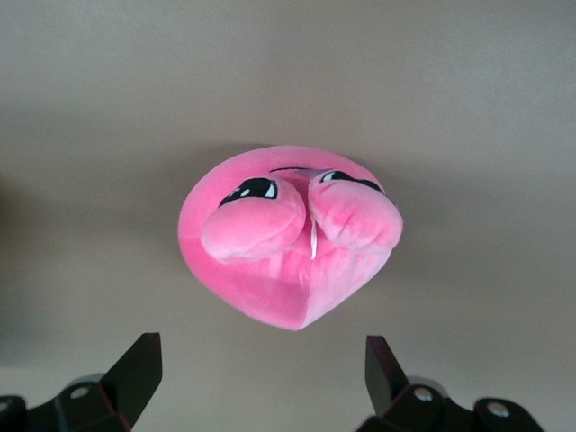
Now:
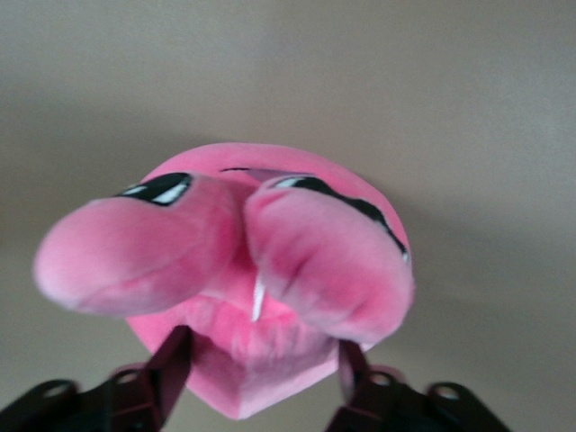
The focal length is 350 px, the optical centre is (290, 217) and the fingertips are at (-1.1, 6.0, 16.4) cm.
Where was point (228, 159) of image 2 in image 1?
[271, 163]
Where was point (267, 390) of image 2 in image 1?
[322, 301]
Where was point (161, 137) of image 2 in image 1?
[196, 148]
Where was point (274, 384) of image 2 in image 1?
[326, 297]
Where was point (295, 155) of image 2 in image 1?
[311, 153]
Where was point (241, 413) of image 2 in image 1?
[305, 321]
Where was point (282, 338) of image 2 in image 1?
[329, 266]
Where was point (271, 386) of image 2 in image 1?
[325, 299]
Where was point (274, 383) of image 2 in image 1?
[327, 297]
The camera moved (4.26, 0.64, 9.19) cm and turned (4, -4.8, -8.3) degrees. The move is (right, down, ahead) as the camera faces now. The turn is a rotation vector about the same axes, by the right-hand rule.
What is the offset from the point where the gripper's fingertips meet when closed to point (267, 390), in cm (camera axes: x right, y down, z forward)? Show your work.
Same point in image 1: (322, 301)
Lens distortion: small
Corrected for the turn = (322, 301) rotated by (-4, 4.8, 8.3) degrees = (338, 334)
Shift in x = 338 - 267 = 71 px
Pixels from centre = 338 - 290 = 48 px
Depth = (focal length * move right - pixels from centre * move ahead) / shift = (350 * 4.26 - 48 * 9.19) / 71 = (1491 - 441.12) / 71 = 1049.88 / 71 = 14.8 cm
Right of the camera = (x - centre x) * depth / focal length = (267 - 290) * 14.8 / 350 = -1.0 cm
Down from the camera = (y - centre y) * depth / focal length = (390 - 217) * 14.8 / 350 = 7.3 cm
From the fingertips = (right, down, depth) - fingertips = (-1.0, 7.3, 14.8) - (-1.1, 6.0, 16.4) = (0.1, 1.3, -1.6) cm
Between the fingers? maybe
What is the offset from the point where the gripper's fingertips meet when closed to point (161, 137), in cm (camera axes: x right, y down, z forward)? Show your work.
Same point in image 1: (196, 148)
Lens distortion: small
Corrected for the turn = (196, 148) rotated by (-4, 4.8, 8.3) degrees = (236, 164)
Shift in x = 236 - 161 = 75 px
Pixels from centre = 236 - 290 = -54 px
Depth = (focal length * move right - pixels from centre * move ahead) / shift = (350 * 4.26 - (-54) * 9.19) / 75 = (1491 - (-496.26)) / 75 = 1987.26 / 75 = 26.5 cm
Right of the camera = (x - centre x) * depth / focal length = (161 - 290) * 26.5 / 350 = -9.8 cm
Down from the camera = (y - centre y) * depth / focal length = (137 - 217) * 26.5 / 350 = -6.1 cm
From the fingertips = (right, down, depth) - fingertips = (-9.8, -6.1, 26.5) - (-1.1, 6.0, 16.4) = (-8.7, -12.1, 10.1) cm
Between the fingers? no
